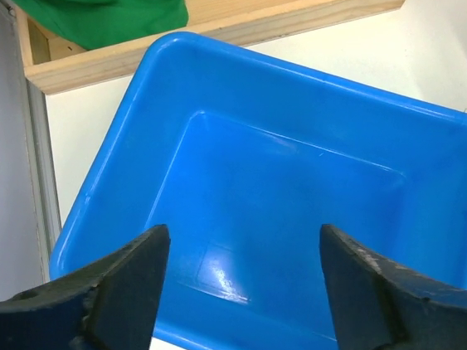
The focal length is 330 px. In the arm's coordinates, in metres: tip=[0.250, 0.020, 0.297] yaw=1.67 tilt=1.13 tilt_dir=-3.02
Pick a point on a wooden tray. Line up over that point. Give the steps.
Wooden tray: at (243, 17)
Spot straight below the gripper: (253, 256)
Gap right in the image ≈ -0.010 m
Gap up in the image ≈ 0.325 m
Image right, in the arm's axes = (cos(yaw), sin(yaw)) = (cos(1.67), sin(1.67)) = (-0.099, 0.995)
Image up, in the arm's axes = (-sin(yaw), cos(yaw)) = (-0.995, -0.099)
Move = gap right × image right + gap up × image up = -0.010 × (-0.099, 0.995) + 0.325 × (-0.995, -0.099) = (-0.322, -0.042) m
New position = tip + move = (0.250, 0.020) + (-0.322, -0.042) = (-0.072, -0.022) m
Distance to move = √((-0.322)² + (-0.042)²) = 0.325 m
Lined up before the move (within 0.02 m)? 0.325 ≥ 0.02, so no
